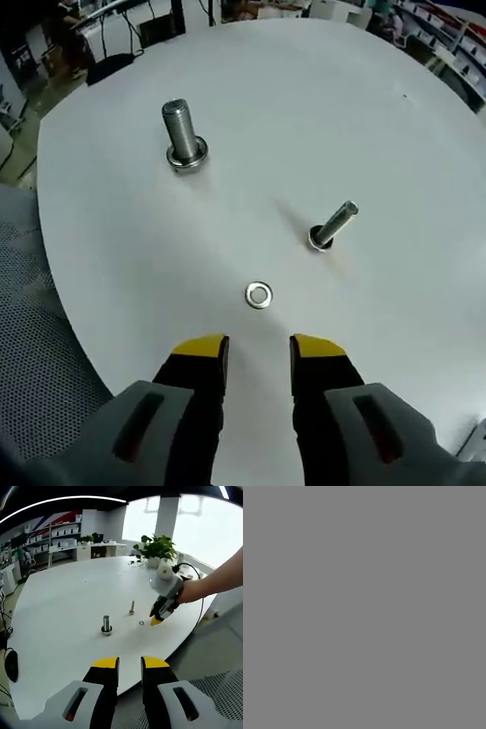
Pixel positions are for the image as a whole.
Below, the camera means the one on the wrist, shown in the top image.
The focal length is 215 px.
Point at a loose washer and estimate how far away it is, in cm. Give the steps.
Position in the image: (260, 295)
Endpoints: (245, 295), (272, 295)
Size in pixels = 272 − 245 = 27 px
Actual size ≈ 1.9 cm
Depth = focal length × actual size ÷ size in pixels = 215 × 1.9 ÷ 27 = 15.1 cm
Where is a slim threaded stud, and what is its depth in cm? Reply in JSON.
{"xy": [332, 225], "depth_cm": 12.4}
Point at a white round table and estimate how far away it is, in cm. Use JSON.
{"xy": [396, 152], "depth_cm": 20.3}
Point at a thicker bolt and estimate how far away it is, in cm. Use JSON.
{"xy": [182, 132], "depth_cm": 13.7}
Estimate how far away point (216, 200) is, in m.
0.172
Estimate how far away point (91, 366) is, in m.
0.124
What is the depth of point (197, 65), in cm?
25.0
